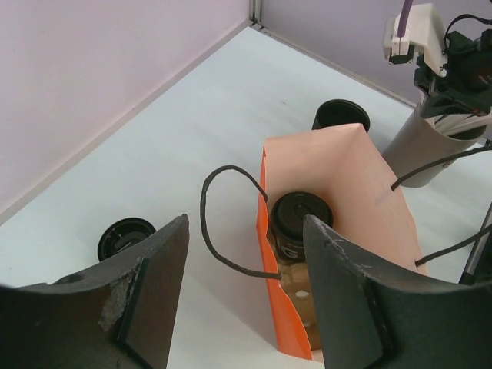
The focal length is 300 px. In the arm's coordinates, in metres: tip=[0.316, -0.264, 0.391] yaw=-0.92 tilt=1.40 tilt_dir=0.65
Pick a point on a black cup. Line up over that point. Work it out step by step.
Black cup: at (335, 111)
Spot straight below the gripper: (246, 316)
Error right in the image ≈ 0.158 m
Error up in the image ≈ 0.317 m
Image right, in the arm's axes = (cos(yaw), sin(yaw)) = (cos(-0.92), sin(-0.92)) = (0.606, -0.796)
Image up, in the arm's axes = (-sin(yaw), cos(yaw)) = (0.796, 0.606)
Move = error right · image right + error up · image up = 0.158 · (0.606, -0.796) + 0.317 · (0.796, 0.606) = (0.348, 0.066) m
New position = tip + move = (0.316, -0.264) + (0.348, 0.066) = (0.664, -0.198) m
Length of the move = √(0.348² + 0.066²) = 0.354 m
Lined up before moving (within 0.02 m)? 0.354 ≥ 0.02, so no
